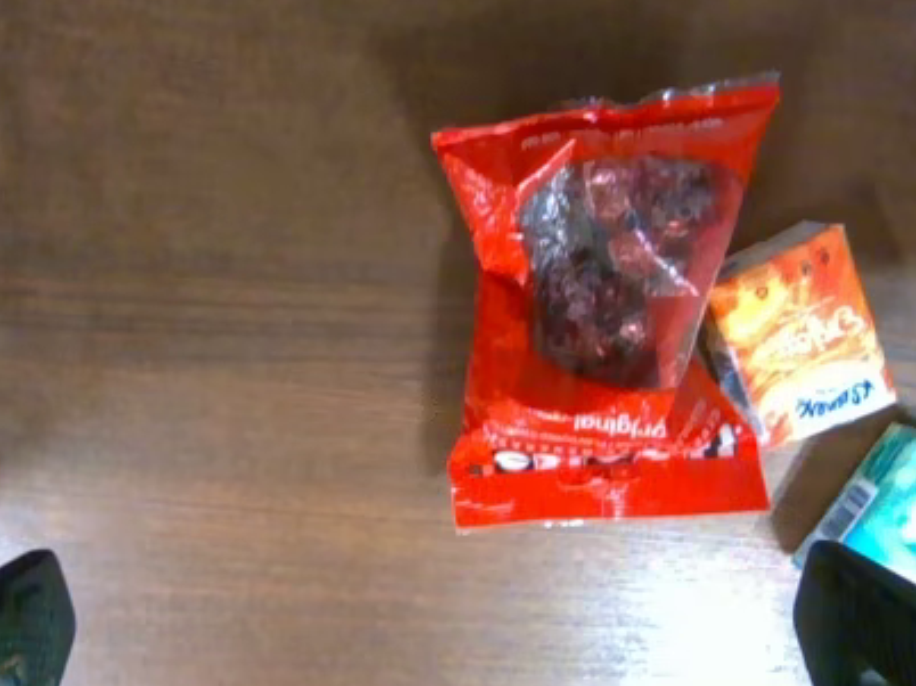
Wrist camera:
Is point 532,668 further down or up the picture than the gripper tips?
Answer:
down
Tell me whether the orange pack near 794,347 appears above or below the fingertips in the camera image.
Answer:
above
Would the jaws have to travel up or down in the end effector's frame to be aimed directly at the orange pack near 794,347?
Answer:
down
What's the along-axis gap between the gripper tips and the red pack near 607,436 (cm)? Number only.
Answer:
13.7
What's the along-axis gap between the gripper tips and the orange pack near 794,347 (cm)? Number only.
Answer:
16.9
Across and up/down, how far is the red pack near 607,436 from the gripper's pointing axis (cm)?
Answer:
right by 5.7, then down by 7.1
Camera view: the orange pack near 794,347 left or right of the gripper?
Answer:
right
